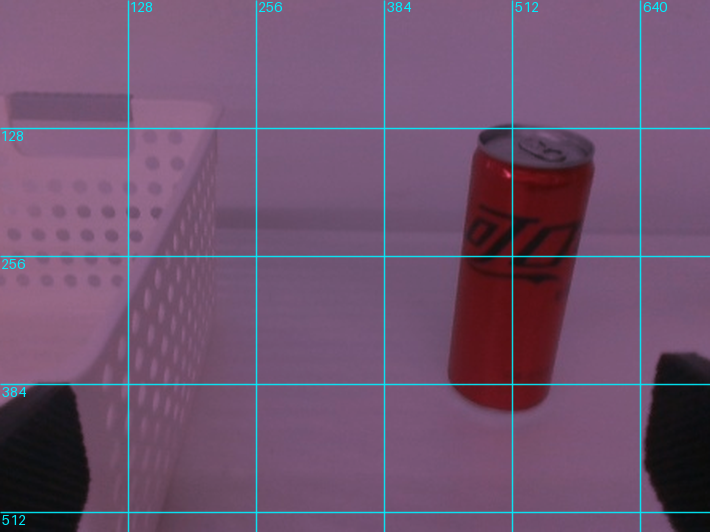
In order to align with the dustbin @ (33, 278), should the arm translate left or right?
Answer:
left
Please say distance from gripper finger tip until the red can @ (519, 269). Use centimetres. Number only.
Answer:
23.7
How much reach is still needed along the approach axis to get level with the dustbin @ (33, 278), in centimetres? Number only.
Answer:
31.9
